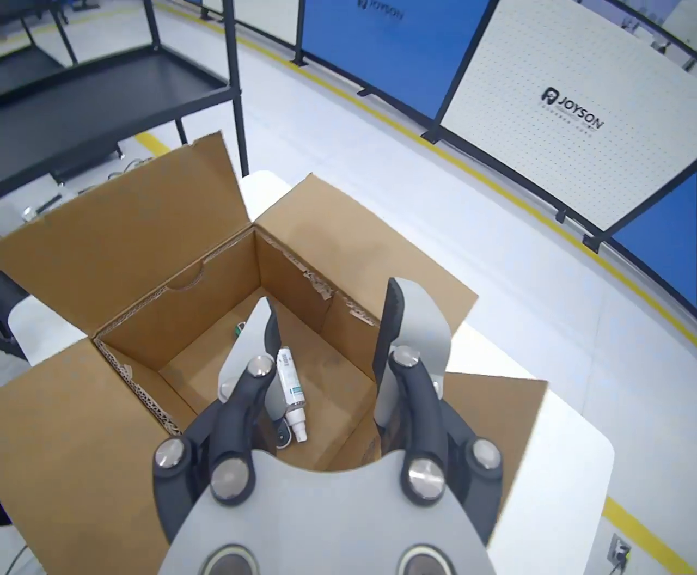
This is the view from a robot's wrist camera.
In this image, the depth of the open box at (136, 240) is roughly 0.264 meters.
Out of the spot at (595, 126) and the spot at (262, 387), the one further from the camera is the spot at (595, 126).
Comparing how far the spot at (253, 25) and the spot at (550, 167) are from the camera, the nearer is the spot at (550, 167).
